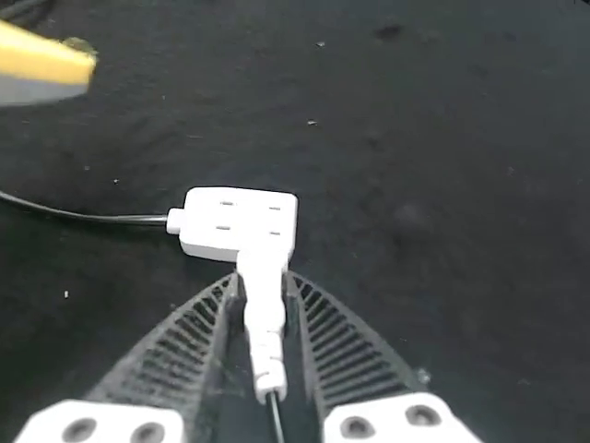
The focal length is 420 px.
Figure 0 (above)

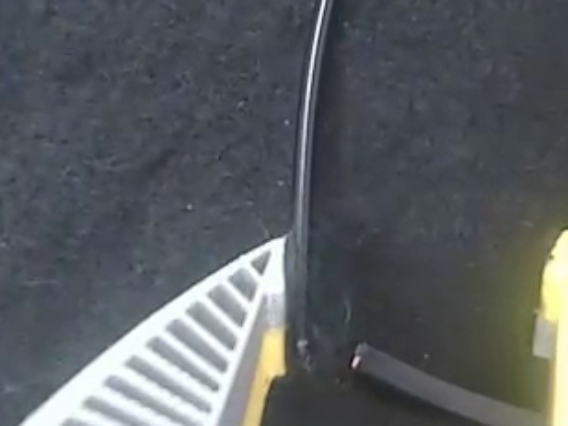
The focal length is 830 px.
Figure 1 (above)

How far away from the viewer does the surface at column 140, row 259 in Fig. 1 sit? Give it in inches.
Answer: 5.7
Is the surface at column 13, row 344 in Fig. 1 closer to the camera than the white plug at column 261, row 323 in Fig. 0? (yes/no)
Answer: No
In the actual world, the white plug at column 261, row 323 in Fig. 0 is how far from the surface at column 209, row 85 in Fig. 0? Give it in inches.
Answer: 6.0
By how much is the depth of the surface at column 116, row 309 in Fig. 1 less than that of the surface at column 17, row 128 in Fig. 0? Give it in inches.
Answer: 2.1
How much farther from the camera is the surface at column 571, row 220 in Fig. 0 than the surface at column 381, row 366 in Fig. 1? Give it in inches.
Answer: 3.1
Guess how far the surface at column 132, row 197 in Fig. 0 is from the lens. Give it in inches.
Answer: 7.6
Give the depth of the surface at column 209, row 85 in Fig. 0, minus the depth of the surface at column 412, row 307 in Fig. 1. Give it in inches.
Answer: 3.0
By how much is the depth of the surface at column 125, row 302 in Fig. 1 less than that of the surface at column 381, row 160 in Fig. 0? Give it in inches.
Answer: 3.1
